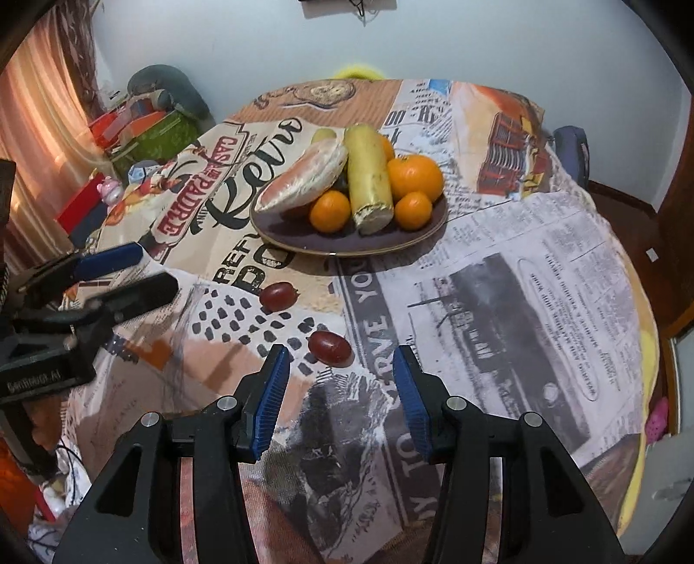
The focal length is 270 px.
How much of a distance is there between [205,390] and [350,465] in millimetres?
111

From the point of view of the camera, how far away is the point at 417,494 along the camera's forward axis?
115 millimetres

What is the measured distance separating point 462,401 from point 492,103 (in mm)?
499

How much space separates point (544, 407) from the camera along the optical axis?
12.4 cm

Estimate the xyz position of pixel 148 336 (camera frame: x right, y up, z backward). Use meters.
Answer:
(-0.179, -0.046, -0.203)

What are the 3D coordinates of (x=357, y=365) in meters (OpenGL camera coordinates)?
(0.012, -0.051, -0.170)

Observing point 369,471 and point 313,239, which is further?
point 313,239

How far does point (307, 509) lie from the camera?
0.370 feet

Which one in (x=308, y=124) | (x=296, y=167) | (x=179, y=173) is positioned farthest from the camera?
(x=308, y=124)

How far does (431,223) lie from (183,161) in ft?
1.319

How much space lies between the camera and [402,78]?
928 mm

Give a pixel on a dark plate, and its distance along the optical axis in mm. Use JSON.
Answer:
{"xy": [303, 236], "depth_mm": 231}

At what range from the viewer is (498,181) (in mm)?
254

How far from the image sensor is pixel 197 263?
25.1 cm

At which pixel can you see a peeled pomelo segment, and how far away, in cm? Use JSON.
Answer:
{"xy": [303, 180], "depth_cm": 19.7}

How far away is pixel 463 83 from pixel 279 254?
51.0 centimetres

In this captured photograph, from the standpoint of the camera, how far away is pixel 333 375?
166mm

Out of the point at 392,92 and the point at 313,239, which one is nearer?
the point at 313,239

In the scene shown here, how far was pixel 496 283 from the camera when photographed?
0.185 m
